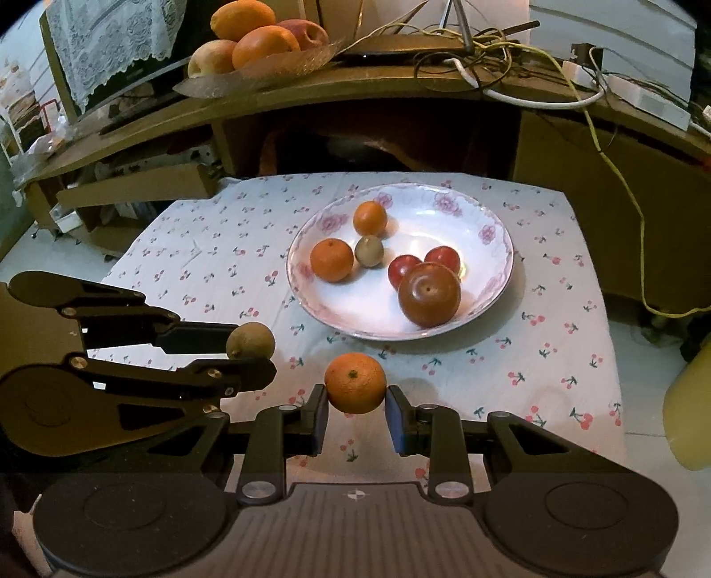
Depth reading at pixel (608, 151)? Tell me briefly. Looks like 26.1 cm.
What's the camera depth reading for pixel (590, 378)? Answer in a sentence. The camera is 18.8 cm from pixel (590, 378).
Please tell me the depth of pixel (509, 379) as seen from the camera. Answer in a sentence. I'd say 20.3 cm.
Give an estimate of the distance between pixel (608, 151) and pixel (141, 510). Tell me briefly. Just about 45.0 cm.
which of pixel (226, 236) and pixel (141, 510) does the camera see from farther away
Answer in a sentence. Pixel (226, 236) sits farther back.
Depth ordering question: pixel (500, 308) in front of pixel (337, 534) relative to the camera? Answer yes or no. No.
